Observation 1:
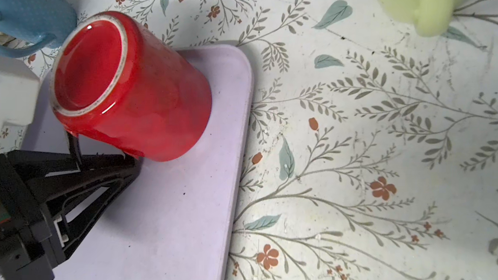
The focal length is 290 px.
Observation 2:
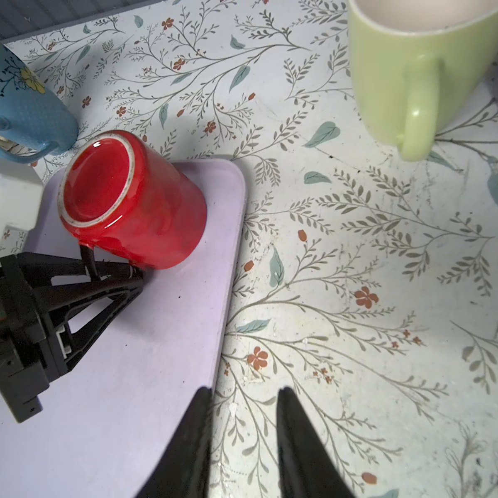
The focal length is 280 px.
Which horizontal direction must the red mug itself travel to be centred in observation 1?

right

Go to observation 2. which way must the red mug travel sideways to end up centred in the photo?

right

